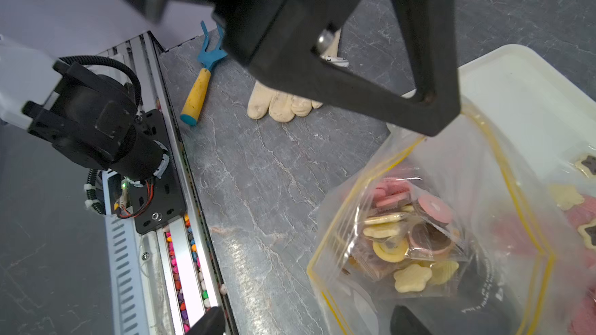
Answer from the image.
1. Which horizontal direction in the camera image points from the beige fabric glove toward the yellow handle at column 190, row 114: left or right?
left
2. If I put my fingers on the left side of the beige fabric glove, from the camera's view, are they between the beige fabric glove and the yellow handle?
yes
